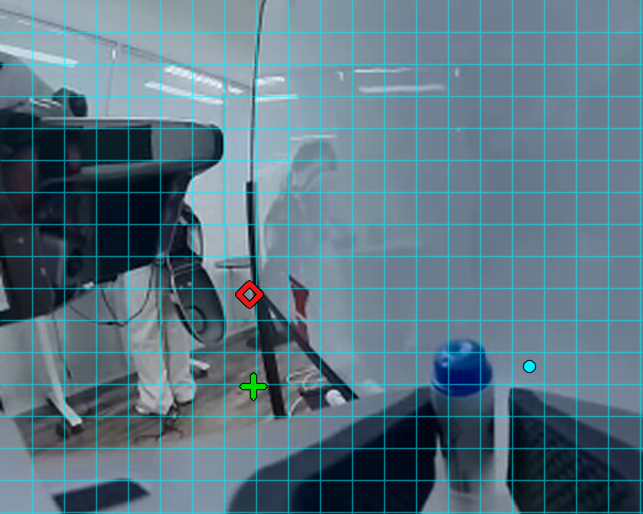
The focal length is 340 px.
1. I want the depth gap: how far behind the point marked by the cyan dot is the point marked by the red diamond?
3440 millimeters.
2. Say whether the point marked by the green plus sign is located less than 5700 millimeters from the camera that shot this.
Yes.
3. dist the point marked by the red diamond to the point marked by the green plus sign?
1238 millimeters.
